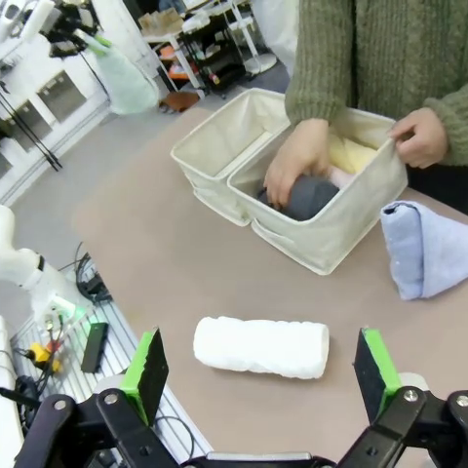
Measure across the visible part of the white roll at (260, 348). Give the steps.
True span ~ 8.2 cm
Opposite edges: (258, 373), (263, 319)
Span in pixels = sqrt((263 - 258)**2 + (373 - 319)**2) = 54 px
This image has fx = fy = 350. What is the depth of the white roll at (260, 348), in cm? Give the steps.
Depth = focal length * true span / span in pixels = 350 * 8.2 / 54 = 53.1 cm
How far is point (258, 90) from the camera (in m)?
0.831
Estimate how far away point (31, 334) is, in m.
1.009
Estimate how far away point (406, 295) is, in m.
0.523
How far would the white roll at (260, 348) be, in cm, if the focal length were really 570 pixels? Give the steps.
Depth = focal length * true span / span in pixels = 570 * 8.2 / 54 = 86.6 cm
